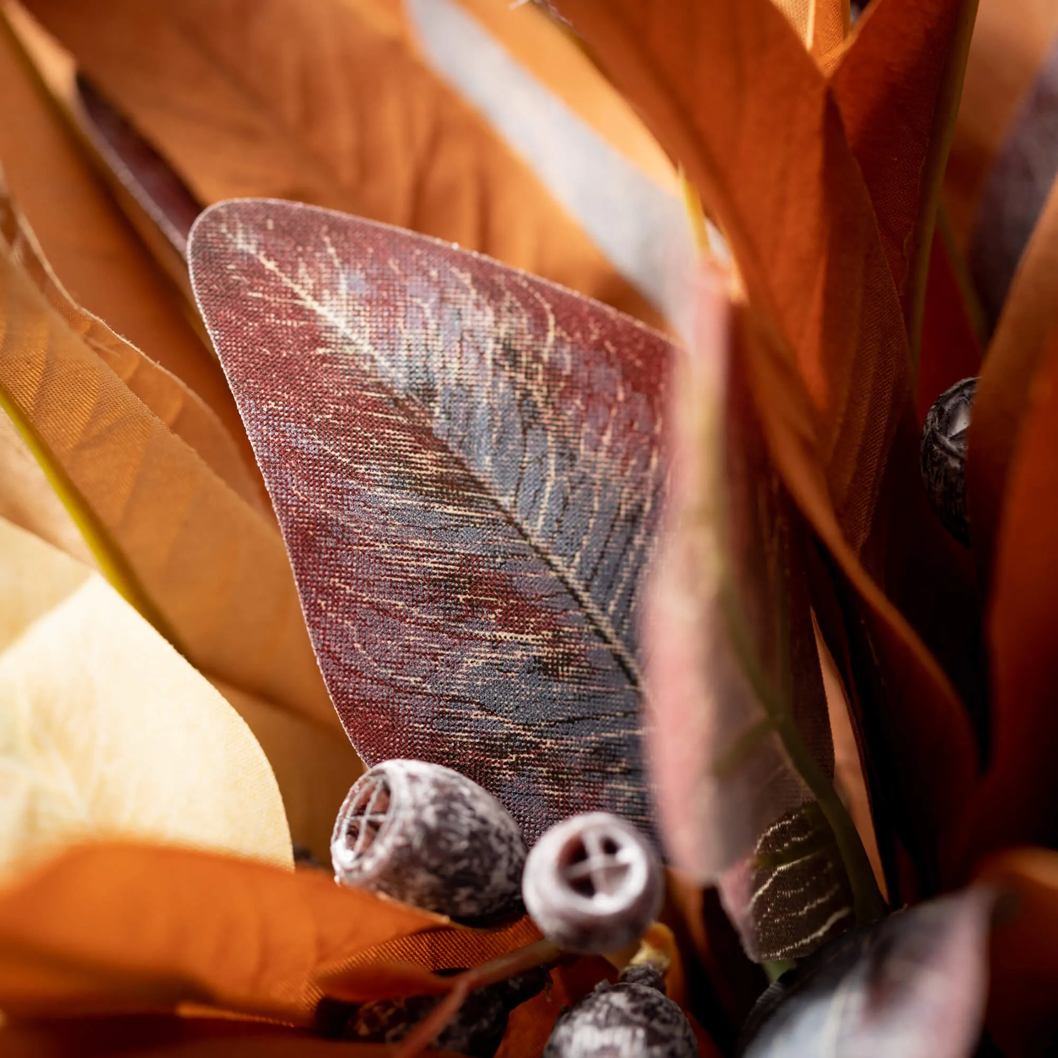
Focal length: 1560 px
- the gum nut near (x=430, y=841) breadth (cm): 1.1
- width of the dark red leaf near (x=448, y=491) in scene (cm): 3.4
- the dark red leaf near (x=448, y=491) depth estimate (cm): 12.8
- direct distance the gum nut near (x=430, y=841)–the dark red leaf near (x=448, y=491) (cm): 2.9
